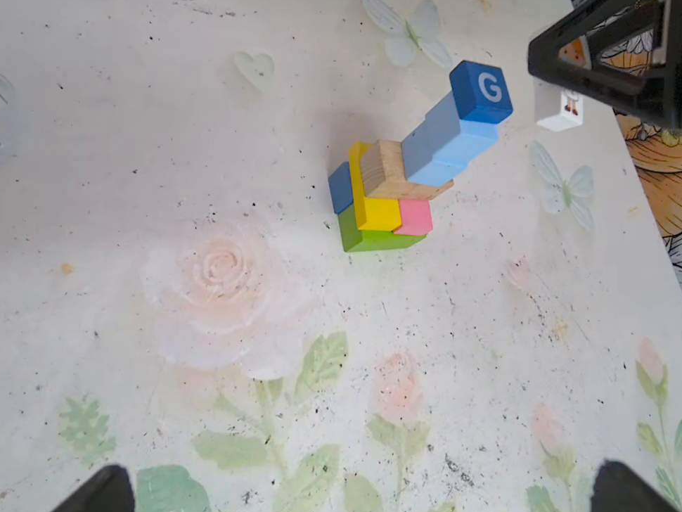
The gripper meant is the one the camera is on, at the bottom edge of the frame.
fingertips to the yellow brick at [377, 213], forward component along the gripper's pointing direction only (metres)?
~0.245 metres

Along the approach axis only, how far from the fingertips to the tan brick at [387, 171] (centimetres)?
~23.6 centimetres

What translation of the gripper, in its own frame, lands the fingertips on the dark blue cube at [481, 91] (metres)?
0.069 metres right, then 0.030 metres up, then 0.210 metres forward

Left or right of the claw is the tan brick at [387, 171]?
right

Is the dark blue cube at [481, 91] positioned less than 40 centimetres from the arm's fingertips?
yes

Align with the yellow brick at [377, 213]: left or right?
right

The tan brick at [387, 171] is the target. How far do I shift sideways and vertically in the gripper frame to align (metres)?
0.018 metres right, then 0.024 metres down

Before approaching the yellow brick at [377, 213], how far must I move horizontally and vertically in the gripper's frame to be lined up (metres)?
0.012 metres right, then 0.057 metres down

